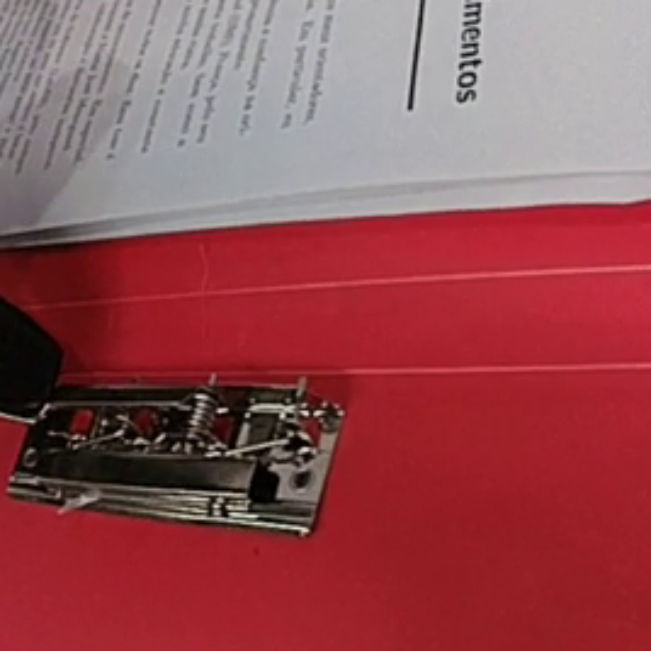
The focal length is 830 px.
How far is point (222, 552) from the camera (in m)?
0.179
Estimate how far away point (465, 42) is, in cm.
19.6
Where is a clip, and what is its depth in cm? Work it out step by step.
Location: (178, 457)
Opposite edges: (168, 518), (184, 386)
Size in the image = sqrt((184 - 168)^2 + (518 - 386)^2) = 133 px
Physical size: about 3.2 cm
Depth = focal length * physical size / size in the image = 830 * 3.2 / 133 = 20.0 cm
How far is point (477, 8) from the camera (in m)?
0.197
